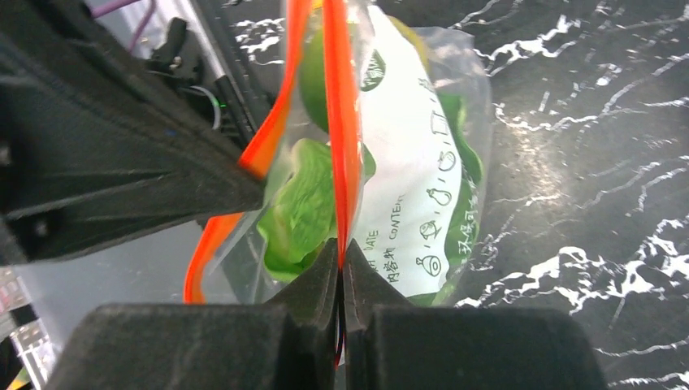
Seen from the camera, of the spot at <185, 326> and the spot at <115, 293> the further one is the spot at <115, 293>.
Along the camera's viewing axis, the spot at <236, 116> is 40.6 centimeters out.
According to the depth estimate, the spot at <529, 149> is 31.3 centimeters from the camera.
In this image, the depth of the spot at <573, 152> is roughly 30.2 centimeters.
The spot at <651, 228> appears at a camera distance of 29.2 centimeters.
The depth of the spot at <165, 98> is 11.7 centimeters.
